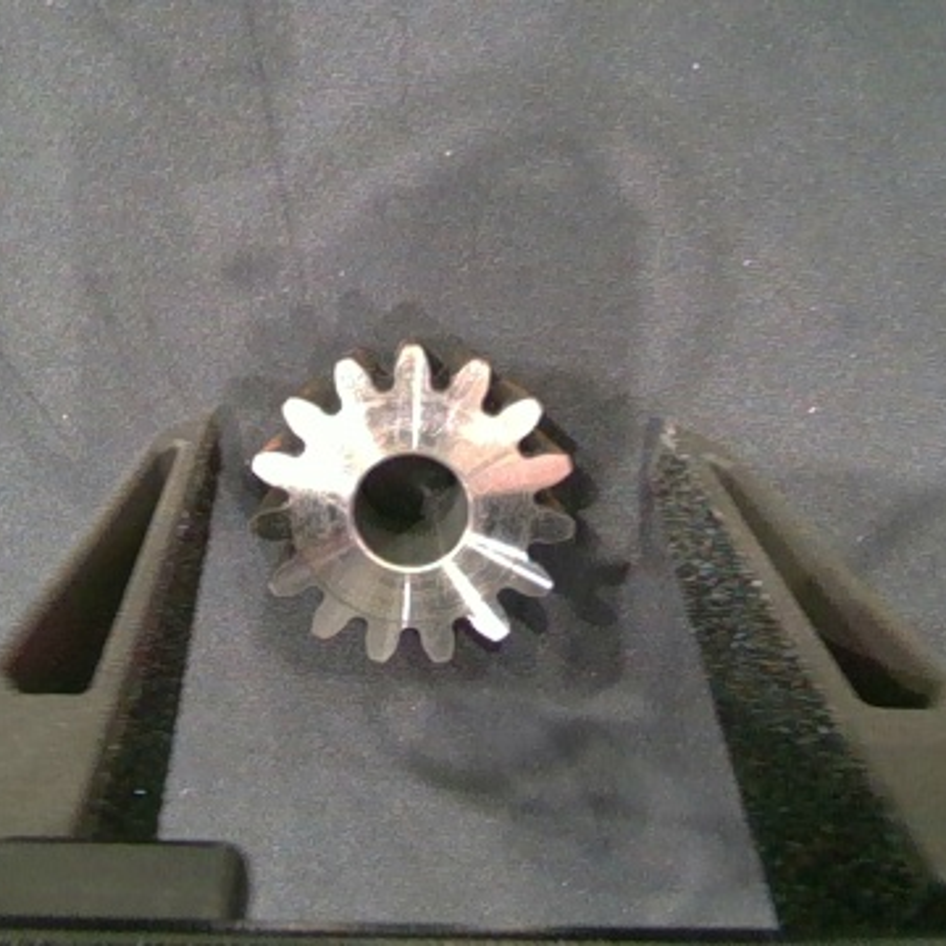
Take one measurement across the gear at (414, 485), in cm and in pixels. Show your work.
Actual size ≈ 4.2 cm
Edge pixels: (396, 365), (442, 661)
Size in the image = √((442 - 396)² + (661 - 365)²) = 300 px
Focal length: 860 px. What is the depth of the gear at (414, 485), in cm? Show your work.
Distance = focal length · actual size / size in the image = 860 · 4.2 / 300 = 12.0 cm
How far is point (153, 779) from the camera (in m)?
0.08
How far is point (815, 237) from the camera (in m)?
0.13
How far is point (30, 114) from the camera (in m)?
0.12
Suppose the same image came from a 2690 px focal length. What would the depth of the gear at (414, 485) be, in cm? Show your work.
Distance = focal length · actual size / size in the image = 2690 · 4.2 / 300 = 37.7 cm
